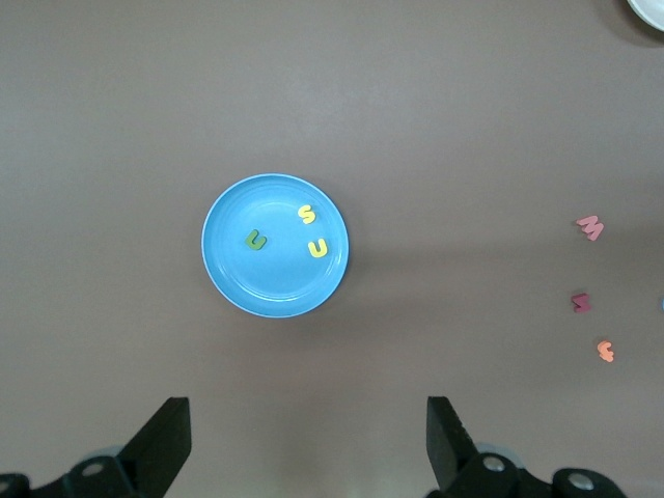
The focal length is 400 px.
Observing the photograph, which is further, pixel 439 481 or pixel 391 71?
pixel 391 71

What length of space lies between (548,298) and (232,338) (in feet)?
1.516

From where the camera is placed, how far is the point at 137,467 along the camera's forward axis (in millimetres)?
113

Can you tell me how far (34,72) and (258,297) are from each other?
0.415 meters

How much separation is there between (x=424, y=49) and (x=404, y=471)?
0.622 metres

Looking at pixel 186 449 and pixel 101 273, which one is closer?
pixel 186 449

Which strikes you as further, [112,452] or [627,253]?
[112,452]

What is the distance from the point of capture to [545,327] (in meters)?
0.584

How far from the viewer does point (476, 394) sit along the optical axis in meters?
0.608

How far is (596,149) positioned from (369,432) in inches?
20.38

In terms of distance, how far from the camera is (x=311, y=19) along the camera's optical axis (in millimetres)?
503

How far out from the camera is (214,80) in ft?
1.705

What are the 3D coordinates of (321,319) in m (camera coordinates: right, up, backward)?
(-0.021, -0.095, -0.586)

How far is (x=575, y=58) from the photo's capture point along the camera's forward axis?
0.508 m

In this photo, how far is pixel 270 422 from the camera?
2.041 ft

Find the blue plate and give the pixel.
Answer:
[276, 286]

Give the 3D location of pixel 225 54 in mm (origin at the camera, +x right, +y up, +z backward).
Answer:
(-141, 256, -513)

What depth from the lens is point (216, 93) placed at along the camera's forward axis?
0.523 m
